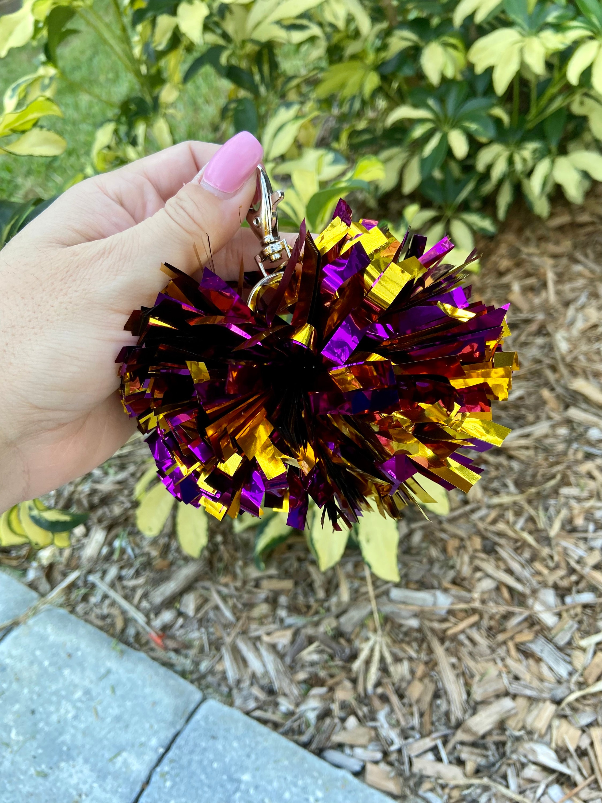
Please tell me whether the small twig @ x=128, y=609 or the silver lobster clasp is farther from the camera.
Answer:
The small twig.
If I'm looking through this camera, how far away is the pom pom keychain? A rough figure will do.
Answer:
206 millimetres.
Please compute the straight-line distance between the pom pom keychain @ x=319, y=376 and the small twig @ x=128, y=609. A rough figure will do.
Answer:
214 millimetres.
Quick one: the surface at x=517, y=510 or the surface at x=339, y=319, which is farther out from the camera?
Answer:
The surface at x=517, y=510.
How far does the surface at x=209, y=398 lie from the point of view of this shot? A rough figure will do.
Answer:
208 millimetres.
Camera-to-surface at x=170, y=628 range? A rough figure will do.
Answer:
354 millimetres.
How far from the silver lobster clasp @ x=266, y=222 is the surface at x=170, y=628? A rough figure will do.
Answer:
215 millimetres.
